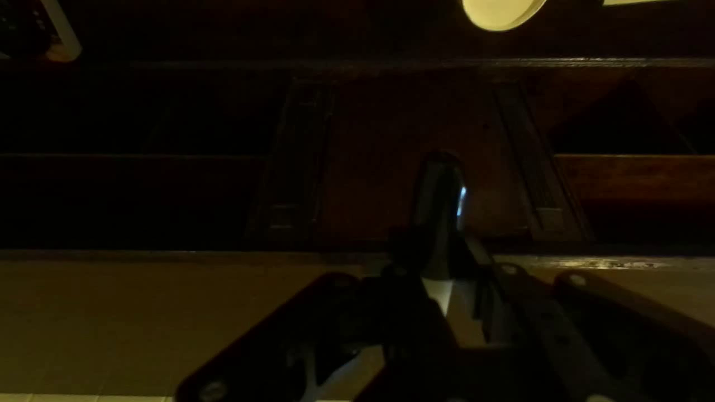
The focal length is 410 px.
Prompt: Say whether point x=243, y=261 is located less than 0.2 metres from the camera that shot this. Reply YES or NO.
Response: NO.

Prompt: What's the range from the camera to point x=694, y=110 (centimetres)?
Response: Its depth is about 45.3 centimetres.

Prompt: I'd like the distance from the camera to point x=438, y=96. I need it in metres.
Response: Maybe 0.402 metres.

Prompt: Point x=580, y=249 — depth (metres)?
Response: Depth: 0.273 metres.

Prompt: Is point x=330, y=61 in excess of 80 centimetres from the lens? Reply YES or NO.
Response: NO.

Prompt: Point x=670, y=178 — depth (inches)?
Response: It's about 14.1 inches away.

